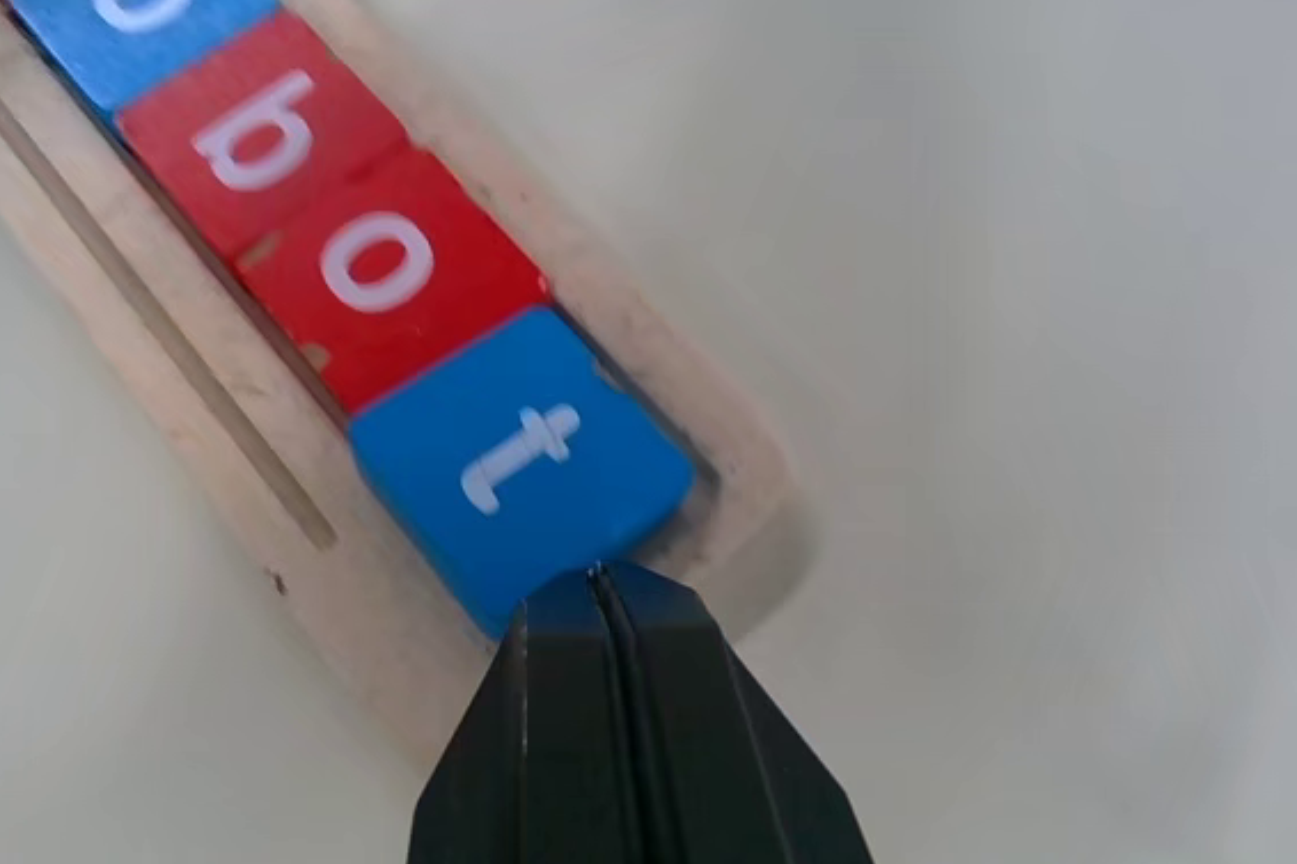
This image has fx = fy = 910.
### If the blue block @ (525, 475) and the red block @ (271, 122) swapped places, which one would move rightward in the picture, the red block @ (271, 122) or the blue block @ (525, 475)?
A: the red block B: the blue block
A: the red block

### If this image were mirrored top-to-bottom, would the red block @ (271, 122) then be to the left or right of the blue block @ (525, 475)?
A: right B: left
B: left

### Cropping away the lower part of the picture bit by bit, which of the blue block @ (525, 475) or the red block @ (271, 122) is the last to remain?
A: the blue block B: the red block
B: the red block

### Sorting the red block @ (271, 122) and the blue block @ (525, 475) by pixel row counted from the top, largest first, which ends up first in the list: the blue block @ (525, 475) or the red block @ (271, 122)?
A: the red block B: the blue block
B: the blue block

